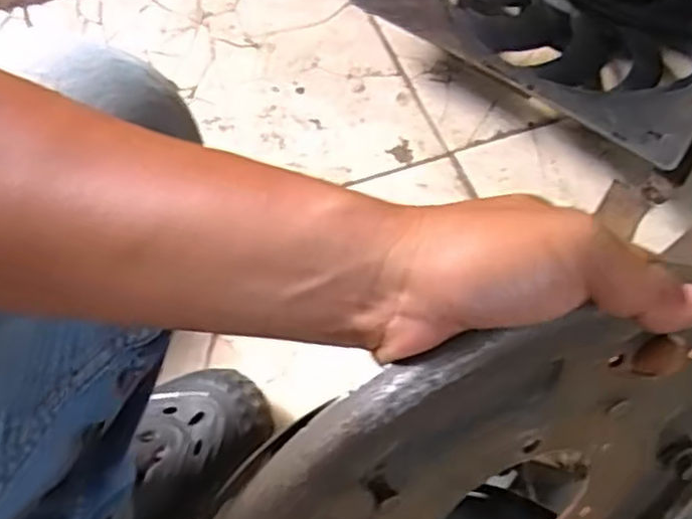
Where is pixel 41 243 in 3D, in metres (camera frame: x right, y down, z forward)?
(-0.100, -0.005, 0.255)

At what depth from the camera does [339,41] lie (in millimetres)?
916

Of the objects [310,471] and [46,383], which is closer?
[310,471]

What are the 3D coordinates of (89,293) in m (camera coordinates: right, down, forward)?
(-0.088, 0.012, 0.264)

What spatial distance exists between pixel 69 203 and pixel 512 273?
0.485 feet

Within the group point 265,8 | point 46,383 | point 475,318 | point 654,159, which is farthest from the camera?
point 265,8

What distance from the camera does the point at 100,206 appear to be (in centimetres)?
25.5

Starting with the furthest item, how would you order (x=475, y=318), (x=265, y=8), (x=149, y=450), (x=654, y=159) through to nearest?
(x=265, y=8) > (x=654, y=159) > (x=149, y=450) > (x=475, y=318)

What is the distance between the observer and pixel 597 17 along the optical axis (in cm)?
82.9

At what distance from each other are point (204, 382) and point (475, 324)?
447 millimetres

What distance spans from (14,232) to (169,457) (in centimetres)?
39.0

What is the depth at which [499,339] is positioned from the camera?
24.9 centimetres

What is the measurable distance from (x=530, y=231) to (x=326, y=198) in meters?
0.069

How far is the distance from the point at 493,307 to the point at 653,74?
0.688 metres

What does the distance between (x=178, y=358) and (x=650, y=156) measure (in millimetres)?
514

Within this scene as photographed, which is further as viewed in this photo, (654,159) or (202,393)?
(654,159)

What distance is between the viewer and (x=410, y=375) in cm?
25.2

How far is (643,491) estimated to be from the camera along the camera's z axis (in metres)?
0.402

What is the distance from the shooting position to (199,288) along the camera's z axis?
25.4 centimetres

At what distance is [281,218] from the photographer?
0.252 metres

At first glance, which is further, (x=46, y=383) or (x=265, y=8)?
(x=265, y=8)

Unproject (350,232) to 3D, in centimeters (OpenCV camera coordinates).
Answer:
(0.2, -0.9, 24.3)

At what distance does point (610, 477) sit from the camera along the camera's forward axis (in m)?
0.384
